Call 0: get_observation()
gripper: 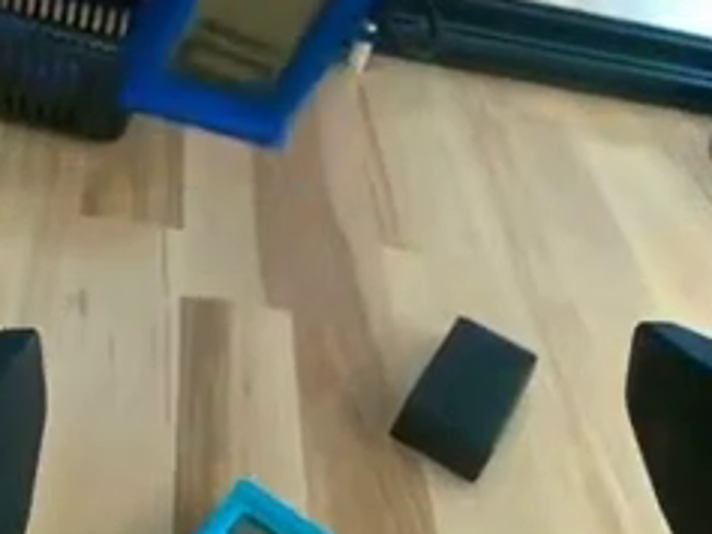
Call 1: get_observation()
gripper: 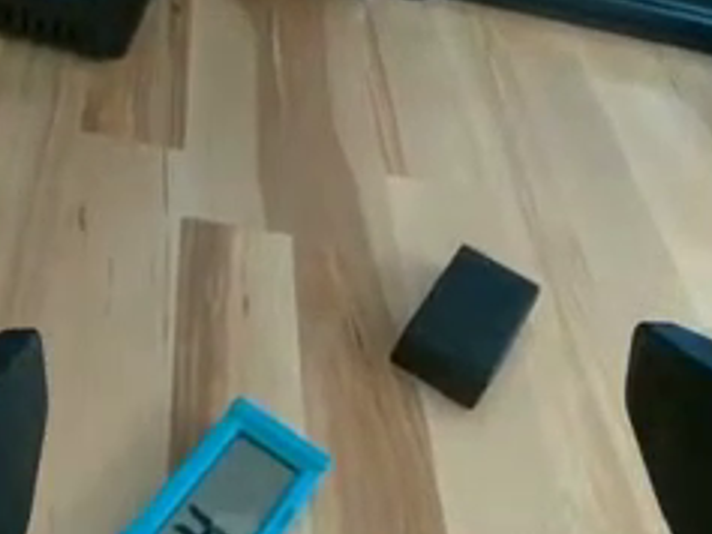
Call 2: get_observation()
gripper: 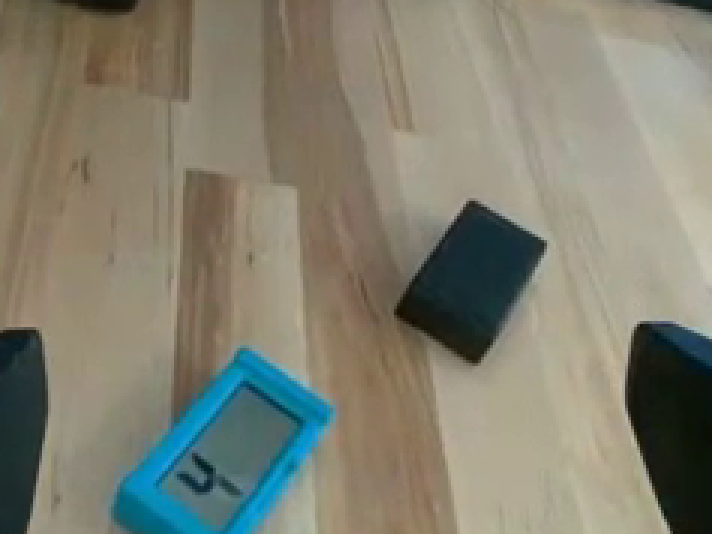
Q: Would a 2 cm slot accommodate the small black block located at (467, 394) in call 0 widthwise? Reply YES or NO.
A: NO.
